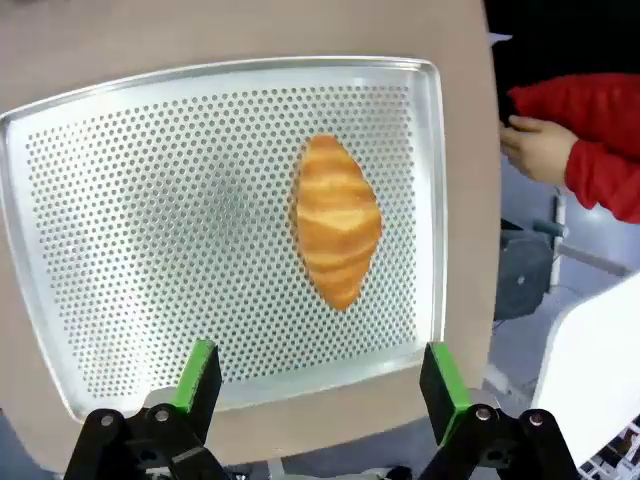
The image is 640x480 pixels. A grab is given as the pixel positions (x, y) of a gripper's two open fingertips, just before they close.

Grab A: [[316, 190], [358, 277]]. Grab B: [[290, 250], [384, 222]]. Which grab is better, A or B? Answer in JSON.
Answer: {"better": "B", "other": "too_narrow"}

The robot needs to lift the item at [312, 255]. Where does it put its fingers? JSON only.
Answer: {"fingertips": [[284, 229], [384, 220]]}

